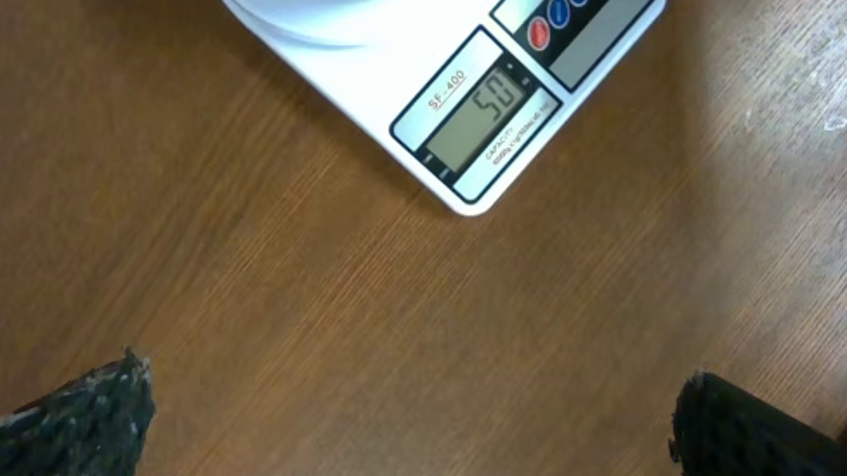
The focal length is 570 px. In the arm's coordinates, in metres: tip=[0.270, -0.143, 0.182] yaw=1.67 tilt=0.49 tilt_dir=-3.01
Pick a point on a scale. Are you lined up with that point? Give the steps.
Scale: pixel (509, 30)
Spot straight below the gripper: (428, 280)
Offset right in the image ~ 0.038 m
Offset up in the image ~ 0.122 m
Image right, in the arm's axes = (cos(yaw), sin(yaw)) = (cos(1.67), sin(1.67)) = (-0.099, 0.995)
Image up, in the arm's axes = (-sin(yaw), cos(yaw)) = (-0.995, -0.099)
Move = offset right * image right + offset up * image up = 0.038 * (-0.099, 0.995) + 0.122 * (-0.995, -0.099) = (-0.125, 0.026) m
Target = tip + move = (0.270, -0.143) + (-0.125, 0.026) = (0.145, -0.117) m
Distance to move = sqrt((-0.125)**2 + 0.026**2) = 0.128 m
Lined up (within 0.02 m)? 0.128 >= 0.02, so no
